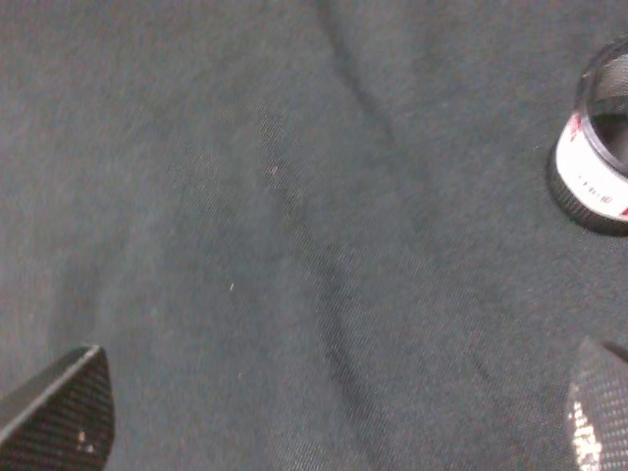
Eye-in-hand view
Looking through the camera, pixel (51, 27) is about 0.47 meters away.
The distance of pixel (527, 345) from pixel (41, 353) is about 0.31 meters.
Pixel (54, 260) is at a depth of 0.42 meters.
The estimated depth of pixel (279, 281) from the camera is 0.39 meters.
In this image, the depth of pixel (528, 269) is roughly 0.37 meters.
